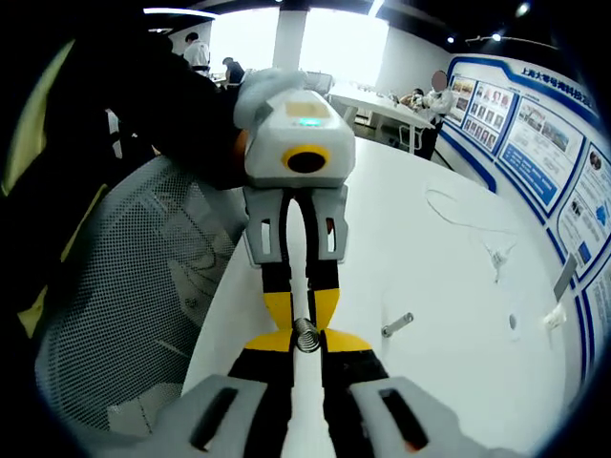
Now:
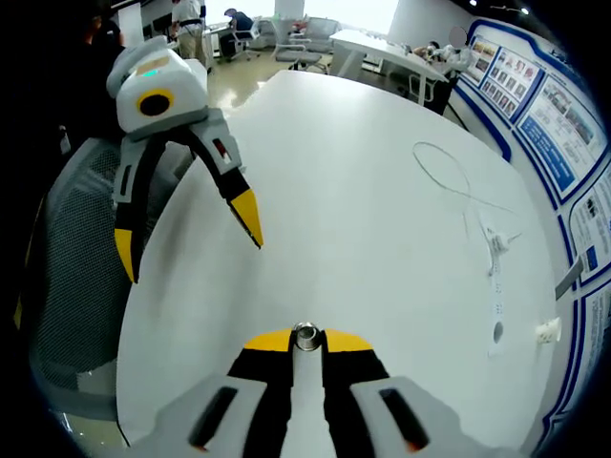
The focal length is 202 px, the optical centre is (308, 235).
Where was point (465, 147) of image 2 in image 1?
[460, 188]
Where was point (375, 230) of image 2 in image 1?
[416, 257]
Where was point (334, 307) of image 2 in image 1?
[405, 312]
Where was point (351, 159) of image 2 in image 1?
[387, 207]
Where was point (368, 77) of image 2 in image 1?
[360, 131]
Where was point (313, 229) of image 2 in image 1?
[377, 258]
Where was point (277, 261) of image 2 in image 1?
[359, 283]
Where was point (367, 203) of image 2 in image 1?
[406, 239]
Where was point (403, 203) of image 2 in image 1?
[429, 237]
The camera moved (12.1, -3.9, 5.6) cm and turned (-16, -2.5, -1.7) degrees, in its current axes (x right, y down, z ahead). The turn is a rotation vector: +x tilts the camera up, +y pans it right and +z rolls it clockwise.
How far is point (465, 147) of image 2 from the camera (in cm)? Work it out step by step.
In image 1: (460, 188)
Lens distortion: too large to triangulate
Depth by eye ≈ 44.1 cm
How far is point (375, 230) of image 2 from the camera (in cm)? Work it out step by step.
In image 1: (416, 257)
Lens distortion: too large to triangulate
Depth by eye ≈ 26.5 cm
